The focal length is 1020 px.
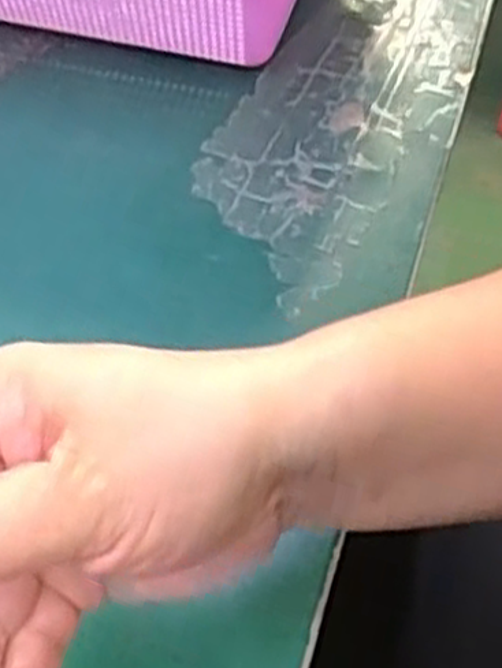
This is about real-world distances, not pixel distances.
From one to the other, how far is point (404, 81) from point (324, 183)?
83mm

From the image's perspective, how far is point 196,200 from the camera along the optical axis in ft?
1.429

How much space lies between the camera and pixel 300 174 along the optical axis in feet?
1.454

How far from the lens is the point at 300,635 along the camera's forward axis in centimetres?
32.6

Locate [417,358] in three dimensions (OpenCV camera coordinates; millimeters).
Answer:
(43, 6, 269)

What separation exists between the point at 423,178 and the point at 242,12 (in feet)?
0.356

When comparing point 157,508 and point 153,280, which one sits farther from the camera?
point 153,280

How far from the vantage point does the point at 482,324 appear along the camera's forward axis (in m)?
0.288

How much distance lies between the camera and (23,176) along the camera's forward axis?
1.435 ft

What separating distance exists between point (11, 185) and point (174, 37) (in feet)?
0.358

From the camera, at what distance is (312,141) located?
0.457 metres

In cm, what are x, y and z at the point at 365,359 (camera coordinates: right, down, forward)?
(2.9, 0.6, 26.6)

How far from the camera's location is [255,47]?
466 mm

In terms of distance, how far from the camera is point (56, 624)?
0.265 metres

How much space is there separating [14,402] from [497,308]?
0.140 m

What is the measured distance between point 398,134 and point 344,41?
2.72 inches

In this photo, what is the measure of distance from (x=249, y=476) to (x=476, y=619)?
0.862 ft

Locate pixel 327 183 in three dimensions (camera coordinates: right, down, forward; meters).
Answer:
(0.033, -0.066, 0.441)

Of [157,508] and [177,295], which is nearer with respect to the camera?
[157,508]

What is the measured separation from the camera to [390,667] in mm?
454
